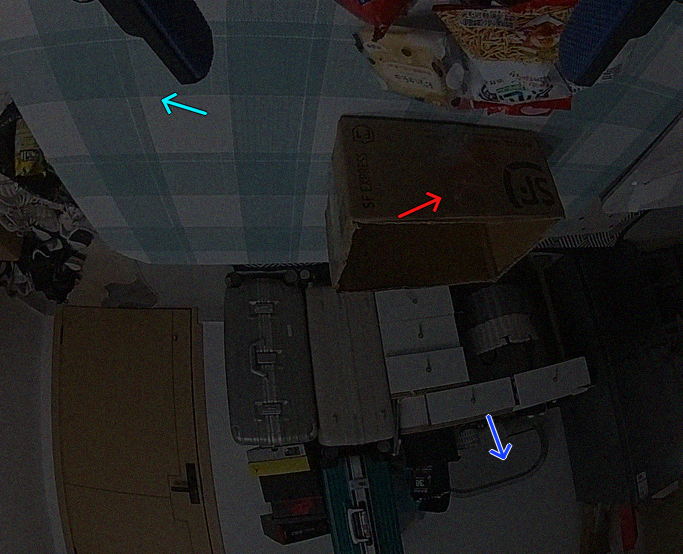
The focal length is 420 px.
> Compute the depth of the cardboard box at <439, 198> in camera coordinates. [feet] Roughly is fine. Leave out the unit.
1
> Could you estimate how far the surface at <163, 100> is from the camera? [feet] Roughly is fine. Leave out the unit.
1
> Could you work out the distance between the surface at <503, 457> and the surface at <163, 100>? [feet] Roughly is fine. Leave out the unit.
8
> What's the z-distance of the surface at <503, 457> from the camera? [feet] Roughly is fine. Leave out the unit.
7
